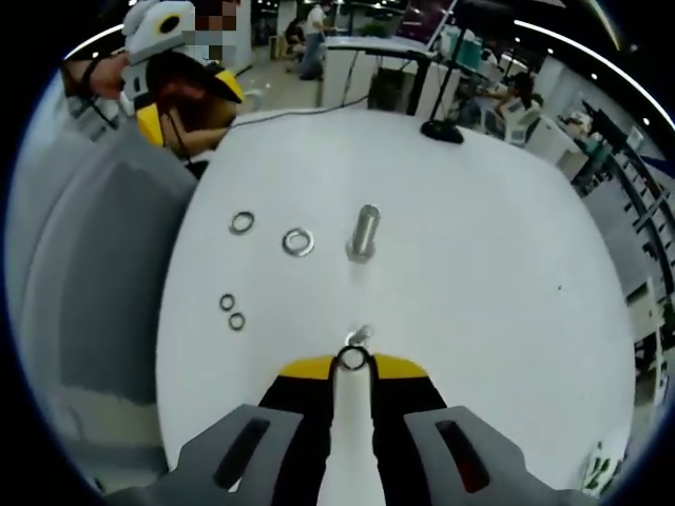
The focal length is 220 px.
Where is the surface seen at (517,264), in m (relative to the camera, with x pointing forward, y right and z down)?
(0.268, 0.262, 0.008)

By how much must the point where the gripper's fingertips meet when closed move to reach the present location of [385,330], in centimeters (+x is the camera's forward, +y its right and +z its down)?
(8.3, 3.5, 0.8)

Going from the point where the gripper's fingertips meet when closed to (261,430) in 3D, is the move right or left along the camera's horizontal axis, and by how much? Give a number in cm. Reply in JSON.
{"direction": "left", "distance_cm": 3.0}

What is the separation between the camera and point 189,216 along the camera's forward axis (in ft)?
0.837

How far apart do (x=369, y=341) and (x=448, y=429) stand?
156mm

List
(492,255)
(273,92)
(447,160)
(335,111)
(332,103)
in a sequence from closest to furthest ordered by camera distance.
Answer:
(492,255)
(447,160)
(335,111)
(332,103)
(273,92)

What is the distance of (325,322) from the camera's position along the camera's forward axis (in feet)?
0.681

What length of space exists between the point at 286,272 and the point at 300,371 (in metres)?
0.154

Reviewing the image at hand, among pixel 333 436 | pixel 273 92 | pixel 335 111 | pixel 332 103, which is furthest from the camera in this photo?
pixel 273 92

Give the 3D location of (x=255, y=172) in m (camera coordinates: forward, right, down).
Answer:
(0.306, -0.136, -0.132)

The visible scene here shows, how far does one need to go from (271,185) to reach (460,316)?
296 mm

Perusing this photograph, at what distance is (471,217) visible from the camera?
30.1cm

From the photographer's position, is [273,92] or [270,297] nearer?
[270,297]

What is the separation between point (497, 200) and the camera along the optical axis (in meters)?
0.335

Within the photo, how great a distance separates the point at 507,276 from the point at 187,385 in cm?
41.1

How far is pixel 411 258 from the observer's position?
25.2cm

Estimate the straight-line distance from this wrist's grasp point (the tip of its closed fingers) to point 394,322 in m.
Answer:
0.099

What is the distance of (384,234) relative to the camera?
266 millimetres

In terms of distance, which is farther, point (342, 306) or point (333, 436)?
point (342, 306)

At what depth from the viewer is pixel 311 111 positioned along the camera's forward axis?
42.5 centimetres

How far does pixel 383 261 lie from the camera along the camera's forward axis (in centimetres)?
24.7

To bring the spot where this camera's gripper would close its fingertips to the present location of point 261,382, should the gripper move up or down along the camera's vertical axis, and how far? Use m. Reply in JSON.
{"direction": "down", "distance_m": 0.051}

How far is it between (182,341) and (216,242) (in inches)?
4.82

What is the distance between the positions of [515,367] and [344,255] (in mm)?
255

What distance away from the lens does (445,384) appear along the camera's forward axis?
0.183 meters

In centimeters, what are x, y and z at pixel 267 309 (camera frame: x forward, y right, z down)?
(20.8, -7.6, 5.0)

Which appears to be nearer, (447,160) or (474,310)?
(474,310)
